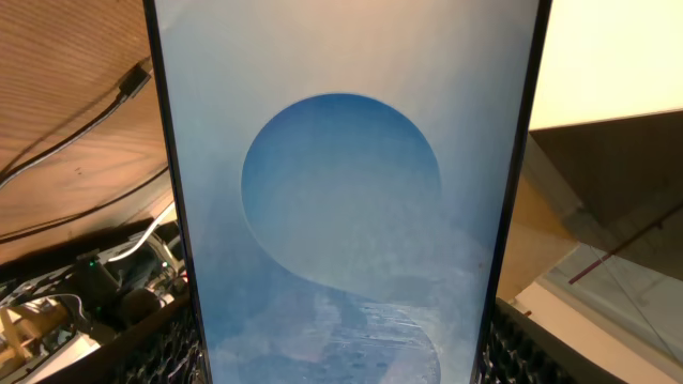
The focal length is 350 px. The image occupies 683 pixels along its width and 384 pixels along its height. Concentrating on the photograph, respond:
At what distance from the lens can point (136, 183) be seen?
46.4 centimetres

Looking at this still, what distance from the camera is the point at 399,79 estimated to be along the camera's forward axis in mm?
68

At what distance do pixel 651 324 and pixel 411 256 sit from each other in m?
2.462

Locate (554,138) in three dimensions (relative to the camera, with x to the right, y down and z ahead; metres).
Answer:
(0.546, -0.138, 0.884)

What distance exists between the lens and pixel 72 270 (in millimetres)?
486

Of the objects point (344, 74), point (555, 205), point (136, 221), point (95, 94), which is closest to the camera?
point (344, 74)

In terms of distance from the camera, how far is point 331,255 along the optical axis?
81 millimetres

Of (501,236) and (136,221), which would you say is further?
(136,221)

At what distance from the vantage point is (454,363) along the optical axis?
88mm

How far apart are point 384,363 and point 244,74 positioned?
0.253ft

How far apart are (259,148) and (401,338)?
0.191 feet

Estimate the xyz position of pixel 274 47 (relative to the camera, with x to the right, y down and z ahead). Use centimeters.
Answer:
(-1.3, -2.8, 6.7)

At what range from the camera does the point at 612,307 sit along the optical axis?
200.7cm

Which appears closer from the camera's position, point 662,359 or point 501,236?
point 501,236

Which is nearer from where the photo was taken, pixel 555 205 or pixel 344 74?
pixel 344 74

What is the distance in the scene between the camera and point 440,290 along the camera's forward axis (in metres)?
0.083

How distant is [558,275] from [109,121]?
9.314ft

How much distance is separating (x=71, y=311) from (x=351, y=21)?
601 mm

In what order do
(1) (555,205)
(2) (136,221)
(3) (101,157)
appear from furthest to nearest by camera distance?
(1) (555,205) > (2) (136,221) > (3) (101,157)

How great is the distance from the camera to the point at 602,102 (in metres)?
0.522

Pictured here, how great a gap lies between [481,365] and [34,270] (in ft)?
1.779

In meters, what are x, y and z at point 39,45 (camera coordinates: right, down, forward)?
(-0.161, -0.078, 0.185)

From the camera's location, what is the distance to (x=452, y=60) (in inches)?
2.64
